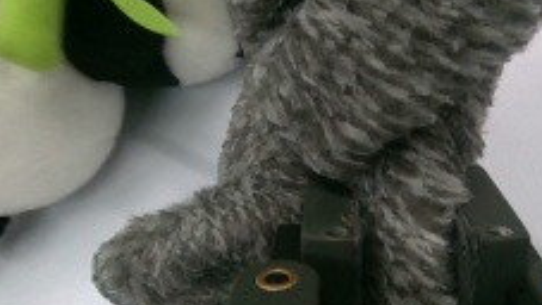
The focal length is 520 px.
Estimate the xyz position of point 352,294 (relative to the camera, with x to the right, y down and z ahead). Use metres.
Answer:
(0.012, 0.020, 0.073)

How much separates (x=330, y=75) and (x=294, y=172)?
2.0 cm

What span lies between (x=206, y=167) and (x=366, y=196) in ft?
0.525

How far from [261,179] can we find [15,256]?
0.685ft

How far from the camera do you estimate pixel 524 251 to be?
0.222 ft

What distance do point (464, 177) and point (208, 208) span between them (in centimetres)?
4.4

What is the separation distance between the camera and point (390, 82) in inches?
2.92

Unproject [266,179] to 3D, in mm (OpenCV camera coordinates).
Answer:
(-1, 5, 91)

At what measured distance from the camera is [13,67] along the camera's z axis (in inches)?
8.20

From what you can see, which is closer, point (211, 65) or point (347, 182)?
point (347, 182)

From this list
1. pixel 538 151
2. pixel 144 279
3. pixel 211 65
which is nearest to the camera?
pixel 144 279

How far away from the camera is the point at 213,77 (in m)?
0.255

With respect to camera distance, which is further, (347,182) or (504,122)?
(504,122)

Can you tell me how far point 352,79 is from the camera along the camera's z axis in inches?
3.00

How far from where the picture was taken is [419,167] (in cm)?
7.8

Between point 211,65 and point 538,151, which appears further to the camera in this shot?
point 211,65

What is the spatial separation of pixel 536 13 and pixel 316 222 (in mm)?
43

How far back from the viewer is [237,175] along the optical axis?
0.095m

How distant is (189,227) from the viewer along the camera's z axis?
9.5 centimetres

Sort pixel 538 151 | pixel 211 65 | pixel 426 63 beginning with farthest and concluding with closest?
pixel 211 65, pixel 538 151, pixel 426 63

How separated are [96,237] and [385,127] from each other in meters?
0.196

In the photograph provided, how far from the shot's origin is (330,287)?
7.3cm

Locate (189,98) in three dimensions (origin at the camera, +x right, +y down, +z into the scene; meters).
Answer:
(-0.038, -0.026, 0.262)
